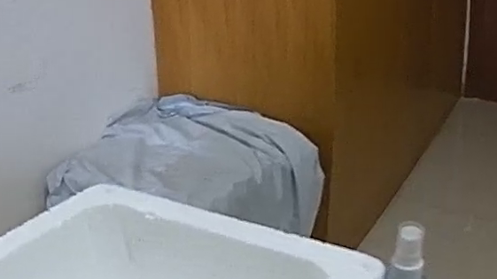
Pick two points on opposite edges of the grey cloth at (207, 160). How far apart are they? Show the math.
True size ~ 62.4 cm
Endpoints: (89, 147), (322, 173)
Size in pixels = sqrt((322 - 89)**2 + (173 - 147)**2) = 234 px
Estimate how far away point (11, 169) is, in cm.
132.2
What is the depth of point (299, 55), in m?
1.371
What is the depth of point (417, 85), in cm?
216.4
